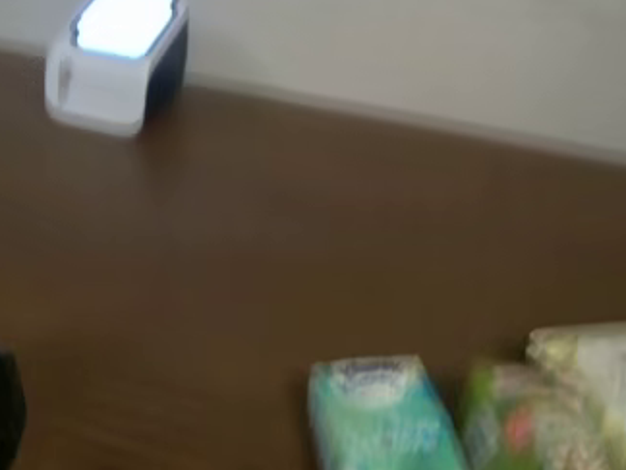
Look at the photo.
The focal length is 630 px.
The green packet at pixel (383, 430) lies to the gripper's right.
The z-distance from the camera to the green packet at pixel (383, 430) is twenty-seven centimetres.
